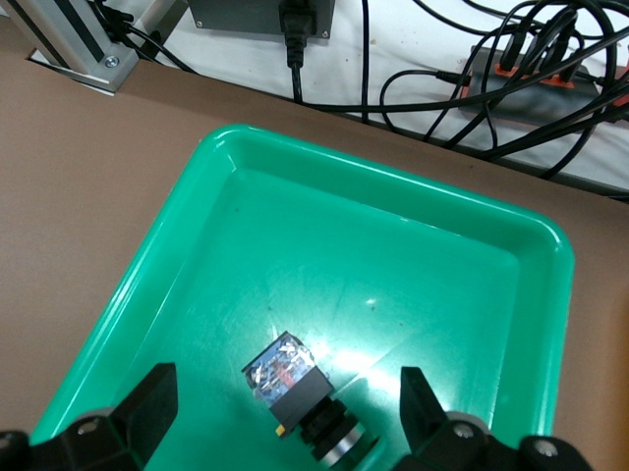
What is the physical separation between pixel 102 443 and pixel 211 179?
0.621ft

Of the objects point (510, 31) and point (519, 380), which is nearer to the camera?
point (519, 380)

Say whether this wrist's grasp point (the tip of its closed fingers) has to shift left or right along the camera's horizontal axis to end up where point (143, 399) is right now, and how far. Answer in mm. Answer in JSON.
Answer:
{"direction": "left", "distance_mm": 45}

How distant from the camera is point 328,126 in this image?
0.29 m

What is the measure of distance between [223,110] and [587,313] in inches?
11.64

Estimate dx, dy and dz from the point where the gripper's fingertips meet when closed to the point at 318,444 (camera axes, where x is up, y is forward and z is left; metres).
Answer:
(-0.044, 0.025, -0.012)

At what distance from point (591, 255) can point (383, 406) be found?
6.76 inches

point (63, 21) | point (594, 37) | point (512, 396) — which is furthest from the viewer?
point (594, 37)

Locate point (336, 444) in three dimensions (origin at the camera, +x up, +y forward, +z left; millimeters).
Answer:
(-102, 185, -10)

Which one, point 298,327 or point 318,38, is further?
point 318,38

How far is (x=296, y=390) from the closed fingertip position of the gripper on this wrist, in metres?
0.04

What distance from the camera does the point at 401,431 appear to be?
0.22m

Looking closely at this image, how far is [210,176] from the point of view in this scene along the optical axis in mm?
261

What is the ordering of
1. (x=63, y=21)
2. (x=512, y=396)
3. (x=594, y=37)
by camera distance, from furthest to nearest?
1. (x=594, y=37)
2. (x=63, y=21)
3. (x=512, y=396)

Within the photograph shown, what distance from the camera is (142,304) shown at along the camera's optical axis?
23.3 cm

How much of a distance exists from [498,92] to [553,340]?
158 mm

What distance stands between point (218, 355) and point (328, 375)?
6.9 cm

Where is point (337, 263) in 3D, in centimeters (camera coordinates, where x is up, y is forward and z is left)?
(-1.7, 25.4, -1.4)

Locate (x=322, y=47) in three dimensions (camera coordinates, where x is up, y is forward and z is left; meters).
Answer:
(0.167, 0.332, -0.005)

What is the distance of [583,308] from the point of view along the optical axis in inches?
9.47

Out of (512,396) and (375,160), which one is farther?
(375,160)

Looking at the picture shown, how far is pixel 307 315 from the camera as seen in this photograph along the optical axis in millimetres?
241

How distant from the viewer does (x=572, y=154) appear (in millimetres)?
276

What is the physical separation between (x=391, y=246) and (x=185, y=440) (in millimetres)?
172

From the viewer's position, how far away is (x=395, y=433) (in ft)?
0.71

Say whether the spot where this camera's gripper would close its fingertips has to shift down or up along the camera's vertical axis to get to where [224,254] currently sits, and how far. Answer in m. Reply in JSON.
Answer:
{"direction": "up", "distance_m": 0.048}

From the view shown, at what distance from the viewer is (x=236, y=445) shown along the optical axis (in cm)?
21.5
